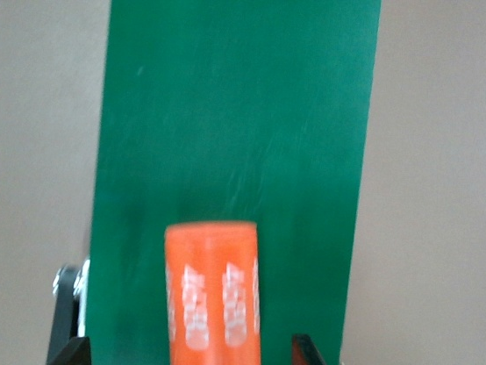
1. Sideways move to line up with the orange cylinder at (210, 256), please. Report lengths in m.
Right by 0.009 metres.
2. Camera-to-orange cylinder at (210, 256) range?
1) 0.095 metres
2) 0.153 metres
3) 0.391 metres
4) 0.244 metres
2
